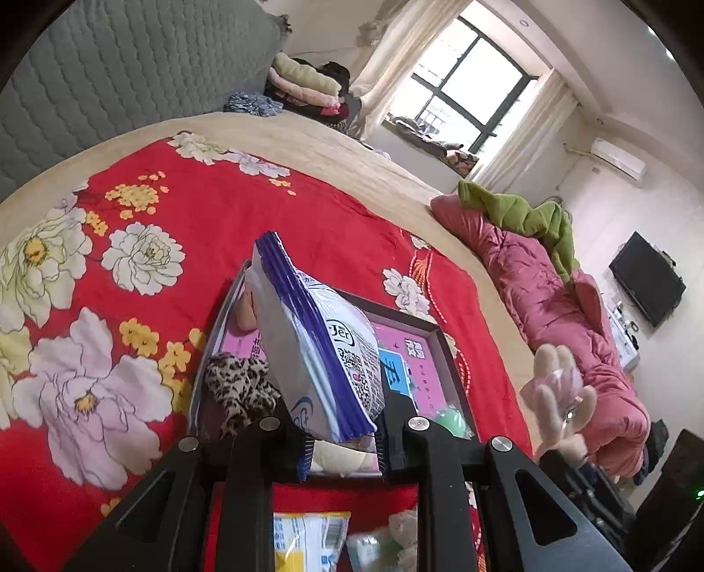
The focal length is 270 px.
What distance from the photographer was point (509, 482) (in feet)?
0.16

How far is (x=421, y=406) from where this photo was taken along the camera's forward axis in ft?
1.02

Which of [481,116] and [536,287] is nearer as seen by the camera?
[536,287]

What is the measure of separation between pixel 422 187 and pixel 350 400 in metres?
1.58

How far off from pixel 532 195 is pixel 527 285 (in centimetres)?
277.6

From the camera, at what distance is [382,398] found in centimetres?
8.6

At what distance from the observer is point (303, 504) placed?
17.2 centimetres

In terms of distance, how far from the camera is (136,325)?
0.631ft

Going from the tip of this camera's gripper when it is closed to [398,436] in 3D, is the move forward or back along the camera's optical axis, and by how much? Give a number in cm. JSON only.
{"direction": "back", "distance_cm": 5.5}

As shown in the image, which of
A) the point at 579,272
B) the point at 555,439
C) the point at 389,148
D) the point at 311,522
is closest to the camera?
the point at 555,439

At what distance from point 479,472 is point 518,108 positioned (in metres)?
4.05

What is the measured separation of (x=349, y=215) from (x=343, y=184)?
235mm

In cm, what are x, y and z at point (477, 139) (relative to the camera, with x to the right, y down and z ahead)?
(176.5, -220.1, 288.7)

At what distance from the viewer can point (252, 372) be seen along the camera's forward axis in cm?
21.2

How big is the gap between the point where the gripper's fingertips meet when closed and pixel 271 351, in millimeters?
65

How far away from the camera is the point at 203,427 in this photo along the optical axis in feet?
0.53

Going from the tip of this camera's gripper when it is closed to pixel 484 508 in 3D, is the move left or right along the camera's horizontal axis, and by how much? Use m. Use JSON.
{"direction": "right", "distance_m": 0.040}

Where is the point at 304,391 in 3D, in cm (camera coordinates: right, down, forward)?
(-1.1, 2.3, 6.7)

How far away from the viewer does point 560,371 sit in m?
0.14

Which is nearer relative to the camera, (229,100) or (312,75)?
(229,100)

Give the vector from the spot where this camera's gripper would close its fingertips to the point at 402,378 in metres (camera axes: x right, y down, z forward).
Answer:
(0.071, 0.063, 0.203)

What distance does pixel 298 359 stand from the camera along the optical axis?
68 mm

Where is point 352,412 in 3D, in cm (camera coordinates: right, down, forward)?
(0.1, 2.8, 6.6)

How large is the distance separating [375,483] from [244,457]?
20.0 centimetres

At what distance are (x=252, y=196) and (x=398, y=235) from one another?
337 mm

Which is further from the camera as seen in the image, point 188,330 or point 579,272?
point 579,272

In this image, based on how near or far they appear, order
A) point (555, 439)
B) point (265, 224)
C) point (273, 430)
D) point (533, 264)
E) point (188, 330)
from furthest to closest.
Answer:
point (533, 264) → point (265, 224) → point (188, 330) → point (555, 439) → point (273, 430)
